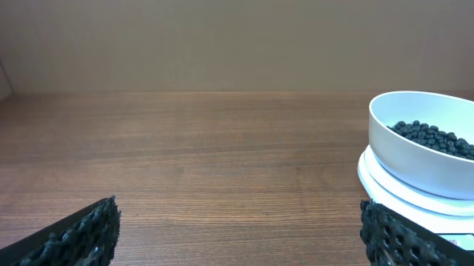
From the fingertips, the nearer of the bowl at (449, 176) and the crisp scale at (463, 220) is the bowl.
